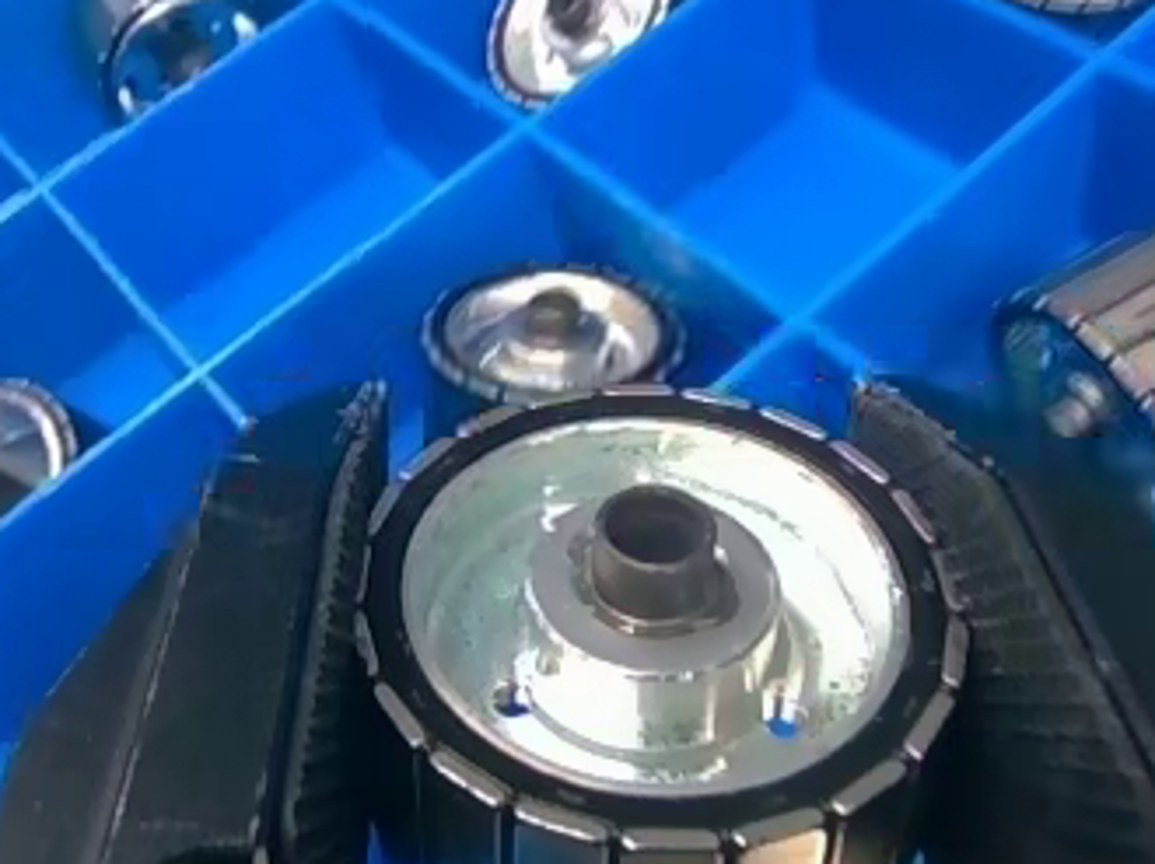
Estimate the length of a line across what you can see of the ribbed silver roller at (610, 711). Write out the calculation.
Physical size ≈ 3.0 cm
Edge pixels: (364, 662), (917, 773)
Size in the image = √((917 − 364)² + (773 − 662)²) = 564 px
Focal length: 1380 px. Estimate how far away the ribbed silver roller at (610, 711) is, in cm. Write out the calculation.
Depth = focal length × physical size / size in the image = 1380 × 3.0 / 564 = 7.3 cm
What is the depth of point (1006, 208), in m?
0.17
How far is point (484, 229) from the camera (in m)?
0.19
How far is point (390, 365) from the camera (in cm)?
18.9
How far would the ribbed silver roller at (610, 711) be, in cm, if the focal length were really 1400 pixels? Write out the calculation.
Depth = focal length × physical size / size in the image = 1400 × 3.0 / 564 = 7.4 cm
